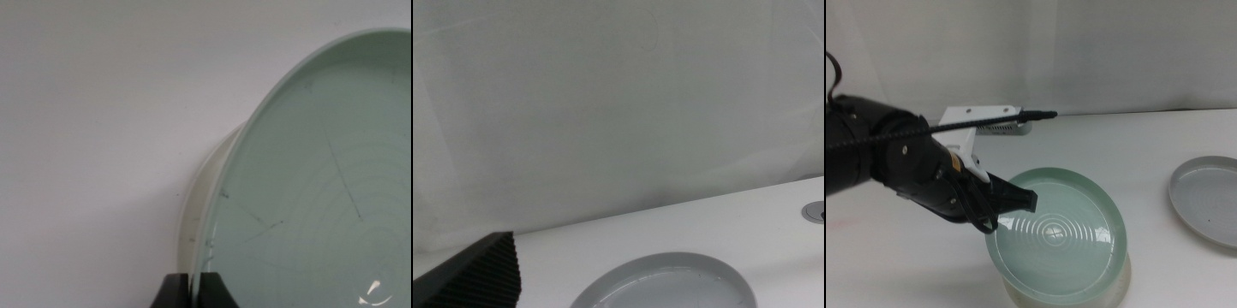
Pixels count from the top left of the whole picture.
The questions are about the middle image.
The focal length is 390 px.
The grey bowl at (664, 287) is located 320 millimeters from the end effector's fingertips.
